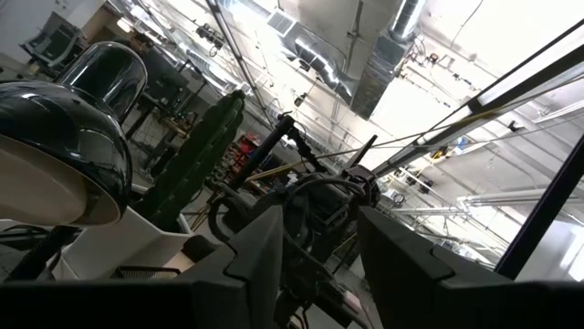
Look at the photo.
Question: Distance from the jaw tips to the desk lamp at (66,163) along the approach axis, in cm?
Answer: 6.9 centimeters

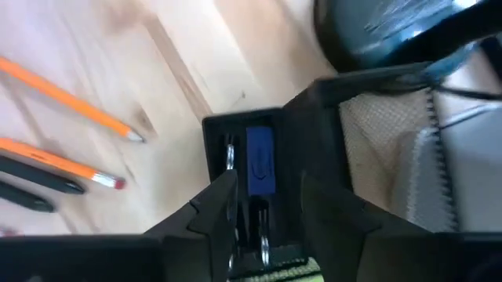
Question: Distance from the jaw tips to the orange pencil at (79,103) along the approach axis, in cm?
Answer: 8.7 centimeters

